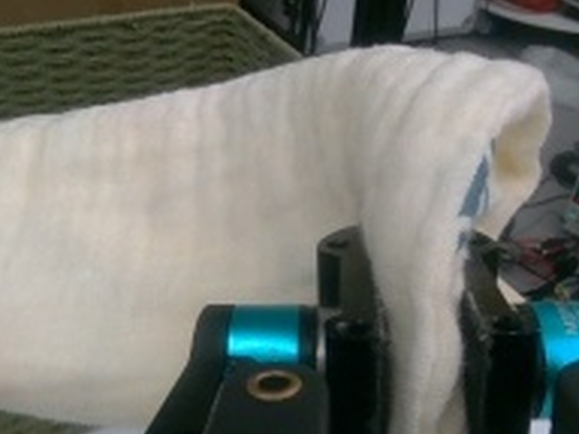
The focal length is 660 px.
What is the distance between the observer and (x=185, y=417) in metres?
0.07

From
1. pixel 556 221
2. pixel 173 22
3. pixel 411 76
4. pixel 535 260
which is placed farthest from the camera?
pixel 556 221

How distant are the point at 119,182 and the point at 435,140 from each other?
62 mm

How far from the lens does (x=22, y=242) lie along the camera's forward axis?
12.7 centimetres

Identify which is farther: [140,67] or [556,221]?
[556,221]

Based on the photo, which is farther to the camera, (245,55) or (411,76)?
(245,55)

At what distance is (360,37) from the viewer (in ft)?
4.62

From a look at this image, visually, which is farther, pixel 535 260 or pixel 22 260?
pixel 535 260

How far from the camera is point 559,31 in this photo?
107.36 inches

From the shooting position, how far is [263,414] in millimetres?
64

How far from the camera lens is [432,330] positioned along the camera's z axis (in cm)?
7.7

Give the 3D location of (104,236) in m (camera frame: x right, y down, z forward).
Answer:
(-0.034, 0.004, 0.122)

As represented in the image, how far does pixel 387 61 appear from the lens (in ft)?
0.34

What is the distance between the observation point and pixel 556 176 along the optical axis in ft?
6.11

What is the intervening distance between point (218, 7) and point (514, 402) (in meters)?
0.51

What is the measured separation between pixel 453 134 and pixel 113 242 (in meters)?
0.07

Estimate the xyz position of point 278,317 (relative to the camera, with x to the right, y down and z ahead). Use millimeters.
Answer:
(-1, 13, 85)

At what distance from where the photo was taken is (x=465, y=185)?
0.280 ft

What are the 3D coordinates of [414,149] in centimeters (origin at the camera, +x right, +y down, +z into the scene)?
(1.7, -0.9, 8.9)

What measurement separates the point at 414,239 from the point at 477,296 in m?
0.01

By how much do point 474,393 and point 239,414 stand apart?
0.093 ft

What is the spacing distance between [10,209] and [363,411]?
0.09 metres

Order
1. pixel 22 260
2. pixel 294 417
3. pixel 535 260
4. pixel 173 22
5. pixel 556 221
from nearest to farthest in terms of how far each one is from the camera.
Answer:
pixel 294 417 < pixel 22 260 < pixel 173 22 < pixel 535 260 < pixel 556 221
